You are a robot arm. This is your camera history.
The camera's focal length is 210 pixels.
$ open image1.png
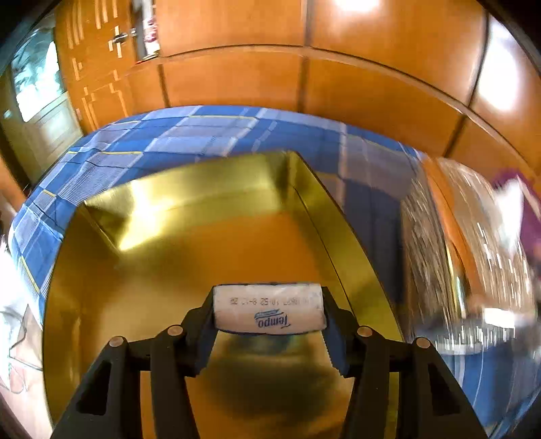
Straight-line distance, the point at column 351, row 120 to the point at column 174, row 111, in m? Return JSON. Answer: {"answer_m": 0.441}
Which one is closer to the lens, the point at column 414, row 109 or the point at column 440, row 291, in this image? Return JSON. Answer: {"answer": "point at column 440, row 291"}
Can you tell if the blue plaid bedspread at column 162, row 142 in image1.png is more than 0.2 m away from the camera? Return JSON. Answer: {"answer": true}
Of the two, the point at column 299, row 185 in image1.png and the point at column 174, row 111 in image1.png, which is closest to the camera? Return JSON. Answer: {"answer": "point at column 299, row 185 in image1.png"}
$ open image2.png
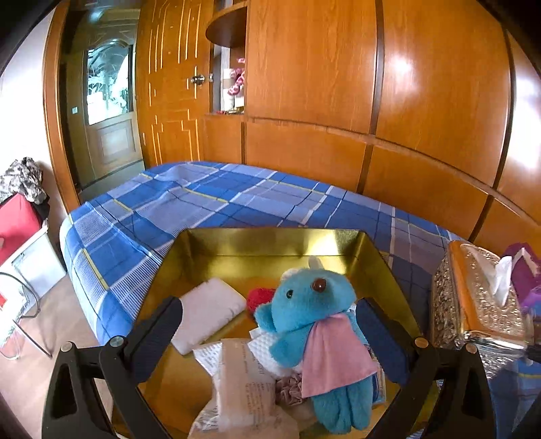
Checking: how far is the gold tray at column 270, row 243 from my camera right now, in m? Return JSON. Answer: {"answer_m": 0.301}
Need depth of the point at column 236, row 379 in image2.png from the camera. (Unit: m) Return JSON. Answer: {"answer_m": 0.131}
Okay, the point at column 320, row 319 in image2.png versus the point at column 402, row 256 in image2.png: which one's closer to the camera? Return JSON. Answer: {"answer": "point at column 320, row 319 in image2.png"}
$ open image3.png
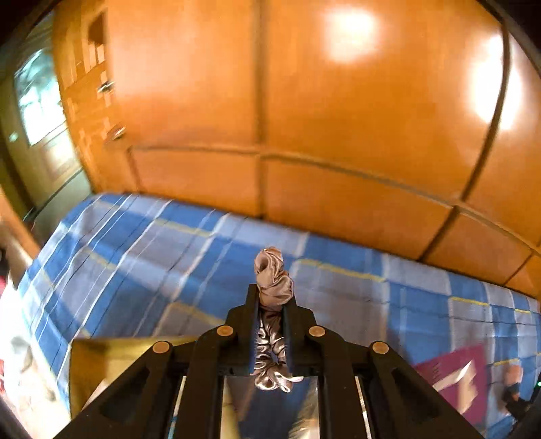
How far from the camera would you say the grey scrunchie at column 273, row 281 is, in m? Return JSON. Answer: {"answer_m": 0.102}
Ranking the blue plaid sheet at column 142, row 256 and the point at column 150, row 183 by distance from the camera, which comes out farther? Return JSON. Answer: {"answer": "point at column 150, row 183"}
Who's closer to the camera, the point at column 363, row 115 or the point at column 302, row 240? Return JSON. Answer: {"answer": "point at column 363, row 115"}
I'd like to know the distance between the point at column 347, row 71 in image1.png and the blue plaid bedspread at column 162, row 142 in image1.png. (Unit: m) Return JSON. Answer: {"answer_m": 0.396}
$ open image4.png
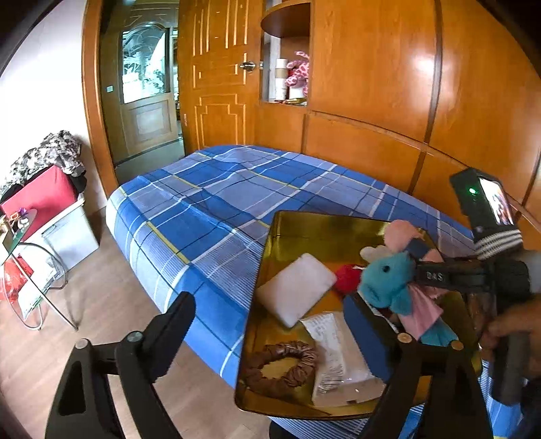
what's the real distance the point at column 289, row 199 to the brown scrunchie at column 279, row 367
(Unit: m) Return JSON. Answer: {"answer_m": 0.338}
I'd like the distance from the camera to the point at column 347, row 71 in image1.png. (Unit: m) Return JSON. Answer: {"answer_m": 0.300}
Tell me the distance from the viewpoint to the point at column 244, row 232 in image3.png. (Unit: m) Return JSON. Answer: {"answer_m": 0.417}
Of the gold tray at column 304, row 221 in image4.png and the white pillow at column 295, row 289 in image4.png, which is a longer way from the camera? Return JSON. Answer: {"answer": "gold tray"}
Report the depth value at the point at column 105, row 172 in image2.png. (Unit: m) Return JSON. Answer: {"answer_m": 2.405}
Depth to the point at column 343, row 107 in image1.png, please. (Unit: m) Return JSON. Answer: {"answer_m": 0.369}
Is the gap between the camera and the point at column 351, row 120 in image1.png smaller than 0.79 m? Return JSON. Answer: {"answer": true}
